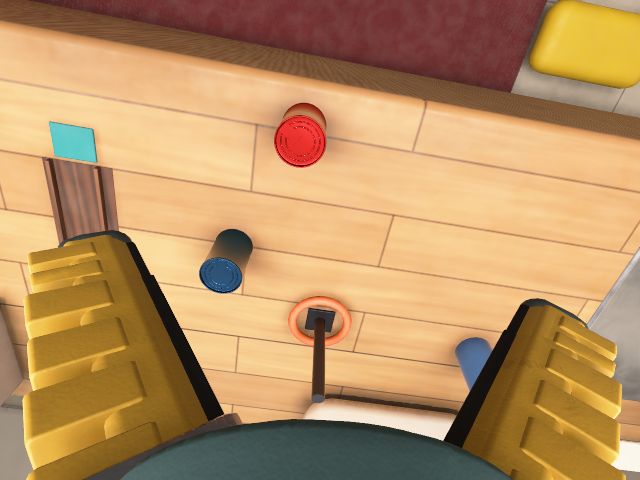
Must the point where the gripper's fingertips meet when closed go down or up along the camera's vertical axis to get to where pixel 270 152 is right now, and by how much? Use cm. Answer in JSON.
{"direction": "up", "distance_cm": 14.6}

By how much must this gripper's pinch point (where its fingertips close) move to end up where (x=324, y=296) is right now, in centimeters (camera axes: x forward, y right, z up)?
(53.6, 0.6, -7.9)

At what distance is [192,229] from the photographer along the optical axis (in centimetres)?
59.6

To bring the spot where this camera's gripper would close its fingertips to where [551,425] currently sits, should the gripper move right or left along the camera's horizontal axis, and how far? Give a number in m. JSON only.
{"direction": "right", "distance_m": 0.042}

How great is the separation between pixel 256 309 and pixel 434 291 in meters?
0.318

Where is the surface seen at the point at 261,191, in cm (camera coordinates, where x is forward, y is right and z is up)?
(56.2, -8.9, 7.3)

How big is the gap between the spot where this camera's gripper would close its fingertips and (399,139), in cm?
44.9

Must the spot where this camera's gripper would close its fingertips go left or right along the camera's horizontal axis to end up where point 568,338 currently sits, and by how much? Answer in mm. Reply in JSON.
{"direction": "right", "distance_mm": 61}

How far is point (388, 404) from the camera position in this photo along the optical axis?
79.5 cm

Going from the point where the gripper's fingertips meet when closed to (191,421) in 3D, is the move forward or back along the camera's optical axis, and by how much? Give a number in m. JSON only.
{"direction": "back", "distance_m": 0.057}

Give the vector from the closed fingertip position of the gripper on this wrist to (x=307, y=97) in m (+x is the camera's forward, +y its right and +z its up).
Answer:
(0.379, -0.018, 0.211)

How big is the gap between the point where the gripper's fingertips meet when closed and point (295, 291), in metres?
0.542

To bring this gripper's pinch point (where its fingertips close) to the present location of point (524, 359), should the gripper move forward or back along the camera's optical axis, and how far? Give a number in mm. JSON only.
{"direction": "back", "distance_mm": 32}

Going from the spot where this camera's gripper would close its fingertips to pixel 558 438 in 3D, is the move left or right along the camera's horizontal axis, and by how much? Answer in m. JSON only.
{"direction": "right", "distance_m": 0.041}

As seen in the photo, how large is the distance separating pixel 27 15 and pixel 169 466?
3.532ft

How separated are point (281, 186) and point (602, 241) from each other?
519 millimetres

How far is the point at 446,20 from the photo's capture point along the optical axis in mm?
1249

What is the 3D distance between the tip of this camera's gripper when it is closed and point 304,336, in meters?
0.595

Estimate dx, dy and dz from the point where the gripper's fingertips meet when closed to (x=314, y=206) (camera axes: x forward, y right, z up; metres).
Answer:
(0.456, -0.010, 0.072)

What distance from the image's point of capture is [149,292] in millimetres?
86
